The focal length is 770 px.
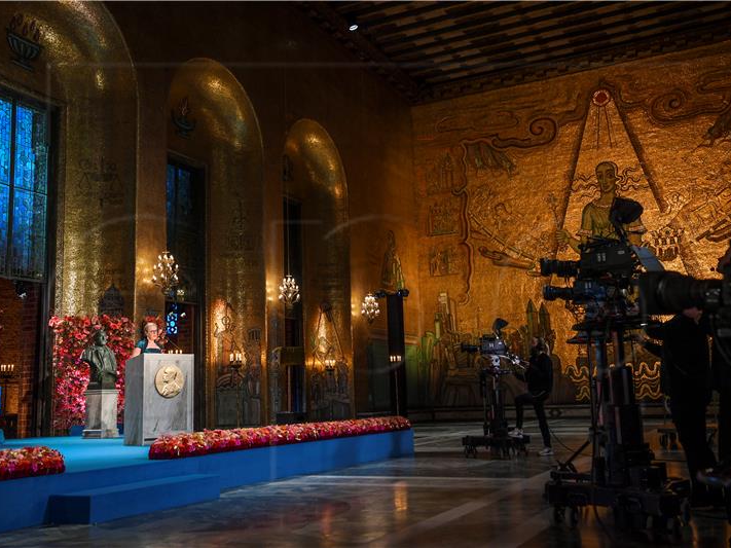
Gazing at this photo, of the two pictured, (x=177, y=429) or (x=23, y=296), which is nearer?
(x=177, y=429)

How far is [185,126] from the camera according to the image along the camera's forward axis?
55.8 ft

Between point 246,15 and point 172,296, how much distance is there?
22.0 feet

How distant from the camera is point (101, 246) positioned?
13.8 meters

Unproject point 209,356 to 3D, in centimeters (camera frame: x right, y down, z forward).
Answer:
(-343, 180, 1687)

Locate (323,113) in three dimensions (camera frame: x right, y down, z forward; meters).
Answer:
(-1.13, -4.29, 20.57)

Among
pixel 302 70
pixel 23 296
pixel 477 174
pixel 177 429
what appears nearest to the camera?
pixel 177 429

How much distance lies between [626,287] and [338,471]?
555 cm

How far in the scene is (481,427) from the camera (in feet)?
67.1

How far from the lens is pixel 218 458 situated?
810 centimetres

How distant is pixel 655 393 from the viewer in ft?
68.6

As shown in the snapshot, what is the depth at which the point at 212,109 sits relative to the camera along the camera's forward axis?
17527 millimetres

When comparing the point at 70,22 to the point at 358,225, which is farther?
the point at 358,225

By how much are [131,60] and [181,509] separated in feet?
32.3

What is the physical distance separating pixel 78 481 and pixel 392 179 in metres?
18.3

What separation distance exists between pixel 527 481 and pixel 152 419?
4547 mm

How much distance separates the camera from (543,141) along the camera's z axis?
23591 millimetres

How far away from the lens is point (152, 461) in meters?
7.39

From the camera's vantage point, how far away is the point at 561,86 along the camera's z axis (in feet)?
78.0

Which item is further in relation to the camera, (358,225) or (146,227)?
(358,225)

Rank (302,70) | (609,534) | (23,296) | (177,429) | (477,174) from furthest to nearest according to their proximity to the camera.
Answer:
(477,174), (302,70), (23,296), (177,429), (609,534)

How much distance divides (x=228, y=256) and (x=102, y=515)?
11.8 meters

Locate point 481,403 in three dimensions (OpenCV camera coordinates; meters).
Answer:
(3.46, 3.85, 22.85)
